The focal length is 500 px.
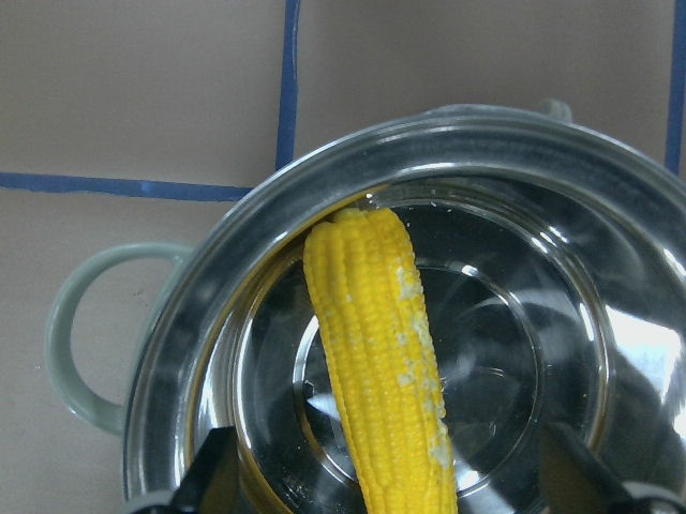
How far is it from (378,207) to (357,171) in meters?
0.057

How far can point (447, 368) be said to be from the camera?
0.271m

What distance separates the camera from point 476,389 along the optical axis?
0.891 ft

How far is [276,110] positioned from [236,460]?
8.19 inches

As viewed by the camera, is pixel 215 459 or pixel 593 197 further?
pixel 593 197

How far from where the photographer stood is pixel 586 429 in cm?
25.6

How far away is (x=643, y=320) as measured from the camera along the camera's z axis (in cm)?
22.1

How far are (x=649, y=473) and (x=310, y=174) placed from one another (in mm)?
205

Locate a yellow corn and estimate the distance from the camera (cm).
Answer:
[381,375], 20.6 cm

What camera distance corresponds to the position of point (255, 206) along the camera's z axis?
0.531 feet

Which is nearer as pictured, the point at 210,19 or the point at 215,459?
the point at 215,459

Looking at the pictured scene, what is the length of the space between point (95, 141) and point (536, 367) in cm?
27.8

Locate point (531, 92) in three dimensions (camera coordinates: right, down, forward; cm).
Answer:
(11.3, -10.1, 30.2)

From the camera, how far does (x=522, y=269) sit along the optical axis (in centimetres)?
25.7

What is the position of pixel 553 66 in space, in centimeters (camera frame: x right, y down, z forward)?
(12.7, -11.7, 30.3)

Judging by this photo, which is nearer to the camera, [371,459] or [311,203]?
[311,203]

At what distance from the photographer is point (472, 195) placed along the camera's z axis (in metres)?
0.239

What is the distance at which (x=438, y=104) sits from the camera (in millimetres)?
299
